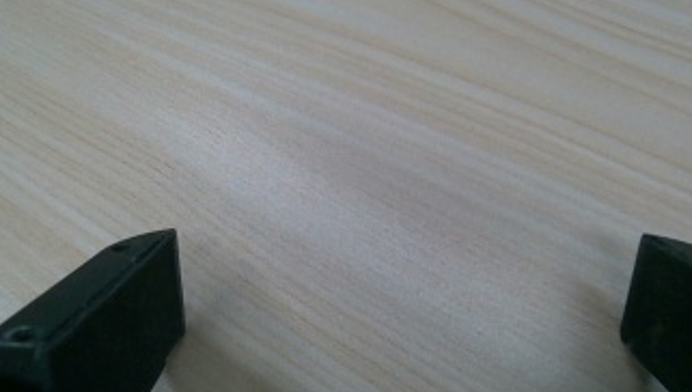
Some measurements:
So which is further, point column 371, row 231 or point column 322, row 22? Answer in a sentence.
Answer: Of point column 371, row 231 and point column 322, row 22, the one with the larger depth is point column 322, row 22.
Let me check the distance from point column 322, row 22 to point column 449, row 382. Answer in a sentence.
Answer: The Euclidean distance from point column 322, row 22 to point column 449, row 382 measures 106 millimetres.
Which is the more faraway one, point column 632, row 309 or point column 600, row 33? Answer in a sentence.
Answer: Of point column 632, row 309 and point column 600, row 33, the camera is farther from point column 600, row 33.
Tell me the distance from the camera to point column 417, row 296. Answer in a sentence.
Answer: Point column 417, row 296 lies at roughly 101 millimetres from the camera.
What is the distance between the camera and point column 192, row 177? Answer in a sentence.
Answer: Relative to the camera, point column 192, row 177 sits at a depth of 116 millimetres.
